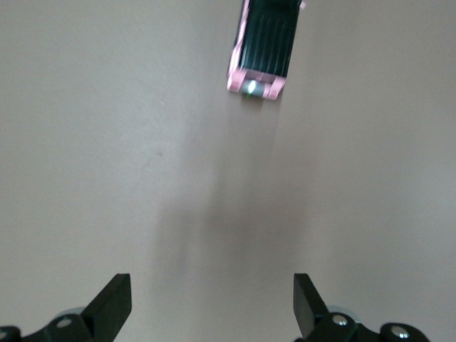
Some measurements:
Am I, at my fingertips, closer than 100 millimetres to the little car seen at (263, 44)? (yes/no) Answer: no
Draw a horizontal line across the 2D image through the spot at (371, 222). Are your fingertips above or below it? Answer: below
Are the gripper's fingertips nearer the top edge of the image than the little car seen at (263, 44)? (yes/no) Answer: no
